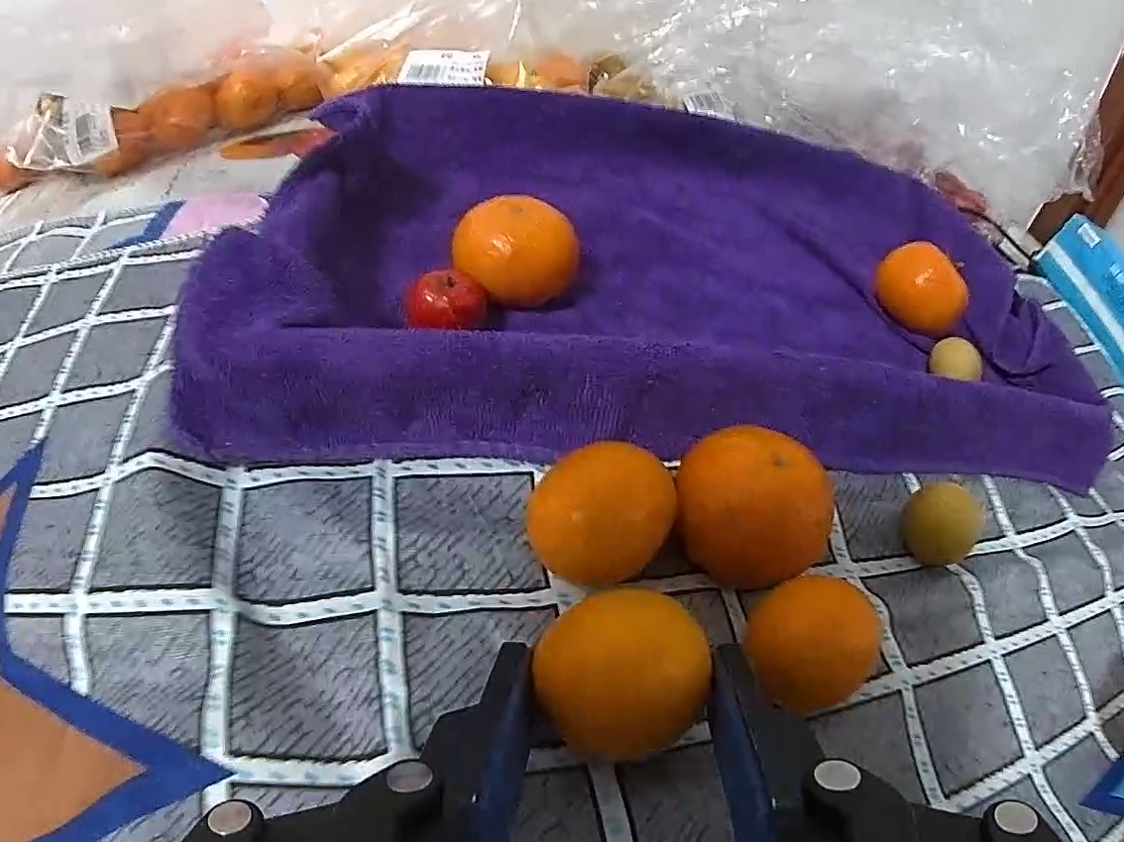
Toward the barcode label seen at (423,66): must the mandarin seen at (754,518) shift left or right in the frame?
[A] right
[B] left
B
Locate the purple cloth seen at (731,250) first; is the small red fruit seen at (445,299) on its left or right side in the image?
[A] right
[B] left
B
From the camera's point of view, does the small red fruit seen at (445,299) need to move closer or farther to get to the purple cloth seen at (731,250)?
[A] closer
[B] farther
B
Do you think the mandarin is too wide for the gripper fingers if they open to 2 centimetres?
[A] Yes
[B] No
A
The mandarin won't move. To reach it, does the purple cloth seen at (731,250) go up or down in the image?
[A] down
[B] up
A
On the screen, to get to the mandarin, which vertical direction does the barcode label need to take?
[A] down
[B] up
A
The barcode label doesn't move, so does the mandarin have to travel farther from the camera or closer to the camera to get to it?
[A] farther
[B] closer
A
